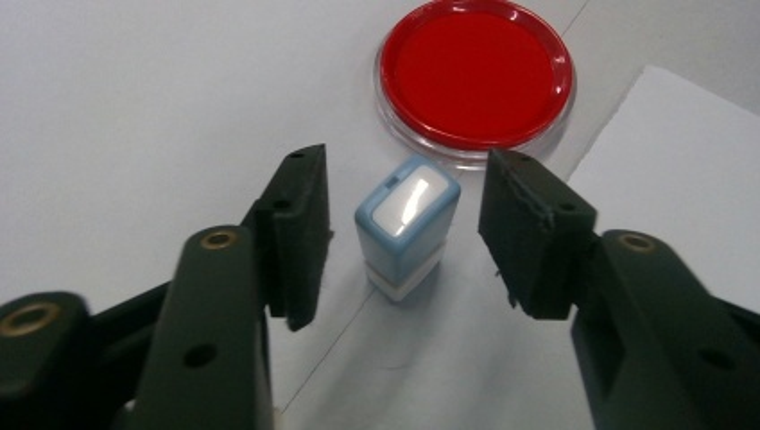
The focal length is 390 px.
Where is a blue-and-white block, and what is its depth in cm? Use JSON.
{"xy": [404, 214], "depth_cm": 8.3}
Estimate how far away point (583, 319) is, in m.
0.075
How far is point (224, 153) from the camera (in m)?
0.158
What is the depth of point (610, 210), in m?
0.144
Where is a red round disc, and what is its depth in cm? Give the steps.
Position in the image: (475, 65)
Endpoints: (380, 75), (572, 75)
Size in pixels = 572 - 380 = 192 px
Real size ≈ 7.5 cm
Depth = focal length · real size / size in pixels = 390 · 7.5 / 192 = 15.2 cm
